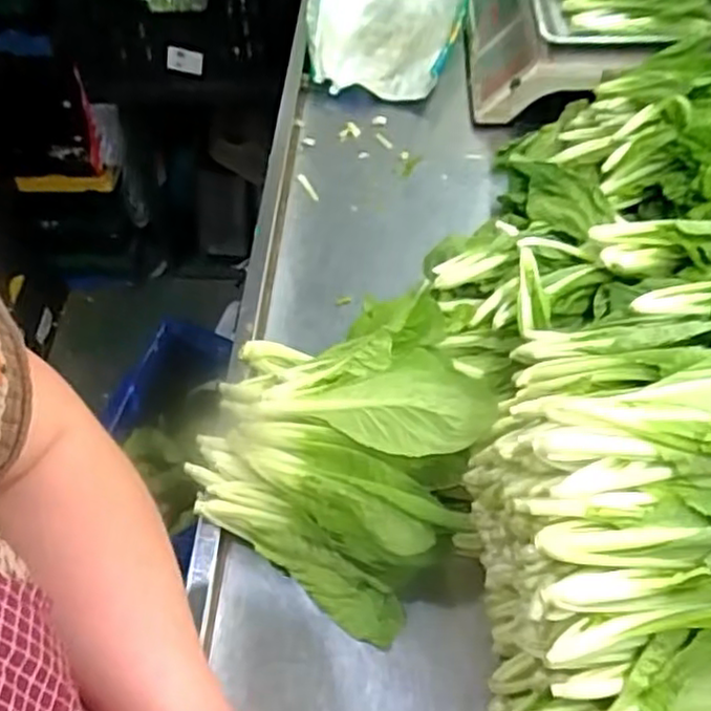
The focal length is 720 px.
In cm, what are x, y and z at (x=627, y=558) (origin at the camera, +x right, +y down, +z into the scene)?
(14.7, 11.0, 38.2)

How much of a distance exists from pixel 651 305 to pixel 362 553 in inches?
11.99

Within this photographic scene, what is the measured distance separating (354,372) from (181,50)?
0.862 metres

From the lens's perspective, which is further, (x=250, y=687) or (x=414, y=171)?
(x=414, y=171)

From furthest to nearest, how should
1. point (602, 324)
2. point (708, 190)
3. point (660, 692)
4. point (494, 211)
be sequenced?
point (494, 211) → point (708, 190) → point (602, 324) → point (660, 692)

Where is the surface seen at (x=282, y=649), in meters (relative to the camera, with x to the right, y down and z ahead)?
(-0.055, 0.223, 0.526)

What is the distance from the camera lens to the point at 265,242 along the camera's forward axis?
2.671 ft

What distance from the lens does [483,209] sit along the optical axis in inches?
33.11

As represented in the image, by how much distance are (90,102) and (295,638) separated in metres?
1.133

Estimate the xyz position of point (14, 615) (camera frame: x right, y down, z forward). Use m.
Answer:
(-0.117, 0.089, 0.239)

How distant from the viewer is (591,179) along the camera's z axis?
2.719ft

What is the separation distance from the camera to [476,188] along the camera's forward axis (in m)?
0.878

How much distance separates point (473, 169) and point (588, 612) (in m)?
0.639

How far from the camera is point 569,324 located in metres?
0.636

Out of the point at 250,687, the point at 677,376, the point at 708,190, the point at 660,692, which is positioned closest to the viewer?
the point at 660,692

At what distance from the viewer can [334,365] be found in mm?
624

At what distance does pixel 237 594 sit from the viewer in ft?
1.841

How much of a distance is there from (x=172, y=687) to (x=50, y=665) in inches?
4.41

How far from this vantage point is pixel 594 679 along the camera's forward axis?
1.280ft

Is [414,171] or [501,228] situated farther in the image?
[414,171]

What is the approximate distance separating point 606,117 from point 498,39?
22.9cm

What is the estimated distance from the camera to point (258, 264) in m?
0.802

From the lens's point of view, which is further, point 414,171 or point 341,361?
point 414,171
